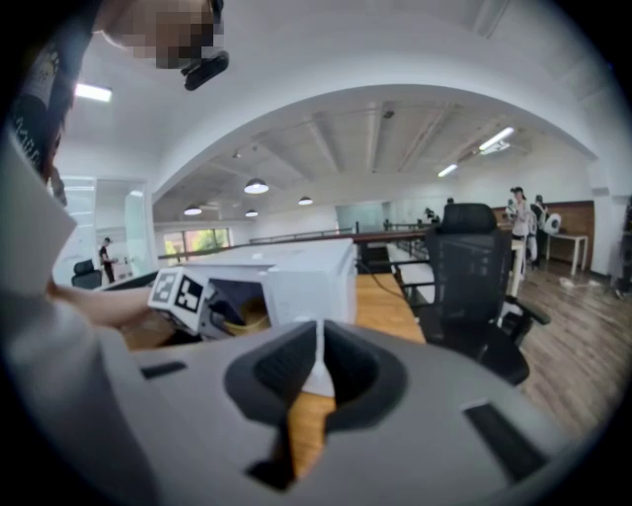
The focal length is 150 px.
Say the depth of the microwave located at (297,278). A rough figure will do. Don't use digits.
Seventeen centimetres
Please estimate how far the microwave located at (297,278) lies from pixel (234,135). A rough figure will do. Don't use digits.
One hundred eighty centimetres
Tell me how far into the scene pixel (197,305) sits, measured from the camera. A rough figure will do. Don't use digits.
Twenty-one centimetres
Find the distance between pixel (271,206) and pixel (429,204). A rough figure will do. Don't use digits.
Six hundred forty-six centimetres
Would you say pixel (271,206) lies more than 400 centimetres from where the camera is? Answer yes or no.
Yes
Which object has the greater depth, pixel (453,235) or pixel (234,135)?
Pixel (234,135)
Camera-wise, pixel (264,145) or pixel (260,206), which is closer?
Pixel (264,145)
